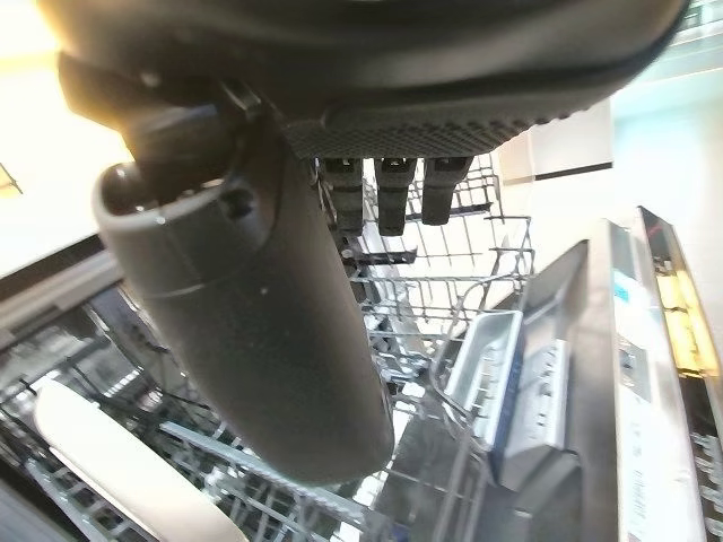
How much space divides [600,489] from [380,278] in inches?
17.41

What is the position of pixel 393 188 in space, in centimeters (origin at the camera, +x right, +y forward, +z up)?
(1.5, 15.7, 4.2)

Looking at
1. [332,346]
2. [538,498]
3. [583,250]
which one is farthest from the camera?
[583,250]

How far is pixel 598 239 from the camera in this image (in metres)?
0.420

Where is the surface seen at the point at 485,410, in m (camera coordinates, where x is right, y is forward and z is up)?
(0.106, 0.292, -0.110)

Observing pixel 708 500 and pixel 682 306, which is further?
pixel 682 306

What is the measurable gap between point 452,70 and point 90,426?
0.834 ft

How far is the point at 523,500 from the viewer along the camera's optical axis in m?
0.249

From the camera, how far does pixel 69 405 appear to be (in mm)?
209

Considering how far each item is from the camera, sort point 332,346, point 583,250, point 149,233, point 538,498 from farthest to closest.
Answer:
point 583,250
point 538,498
point 332,346
point 149,233

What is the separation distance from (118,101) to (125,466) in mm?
219

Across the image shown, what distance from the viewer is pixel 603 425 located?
9.23 inches

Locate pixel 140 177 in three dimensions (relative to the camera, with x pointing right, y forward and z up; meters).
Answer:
(-0.033, 0.051, 0.015)

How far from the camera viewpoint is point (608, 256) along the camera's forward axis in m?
0.372

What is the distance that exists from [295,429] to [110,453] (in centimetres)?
18.6

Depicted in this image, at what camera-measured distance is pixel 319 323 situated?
0.221 ft

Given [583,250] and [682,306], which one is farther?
[583,250]

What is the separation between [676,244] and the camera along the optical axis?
0.390 meters

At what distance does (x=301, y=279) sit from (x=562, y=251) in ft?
1.704

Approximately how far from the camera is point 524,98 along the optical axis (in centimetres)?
6.0

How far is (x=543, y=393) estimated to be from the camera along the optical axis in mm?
300

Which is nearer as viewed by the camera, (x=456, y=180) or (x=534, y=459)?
(x=456, y=180)

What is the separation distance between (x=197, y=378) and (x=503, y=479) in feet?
0.929
